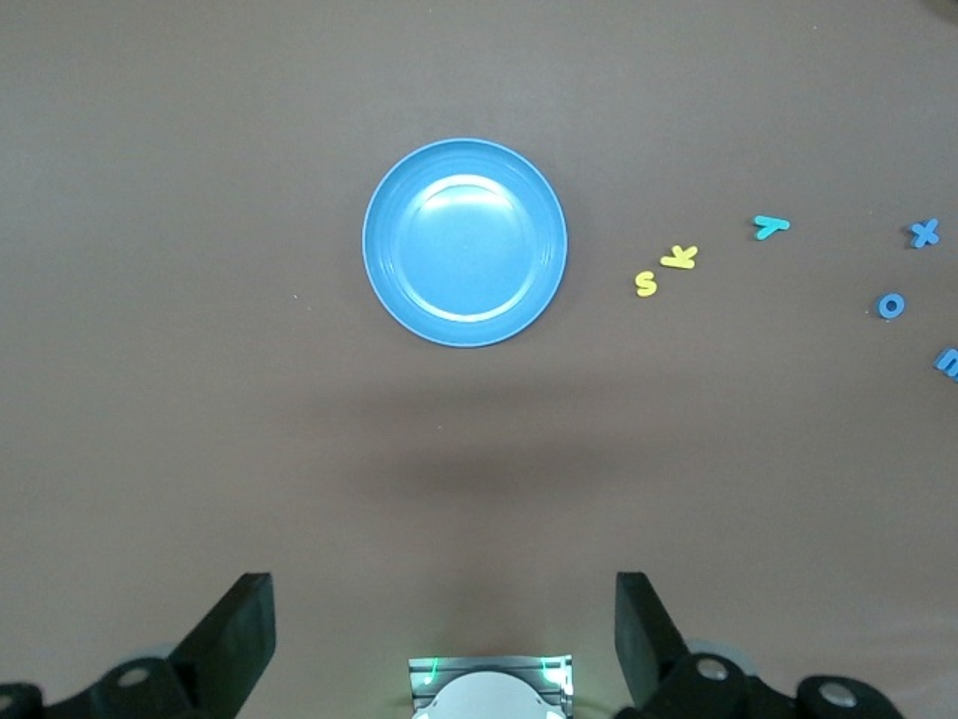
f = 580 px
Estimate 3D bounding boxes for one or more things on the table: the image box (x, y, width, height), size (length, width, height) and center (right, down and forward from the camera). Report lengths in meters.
- blue plate: [364, 138, 203, 210], [0.193, 0.192, 0.018], [-0.014, -0.113, 0.575] m

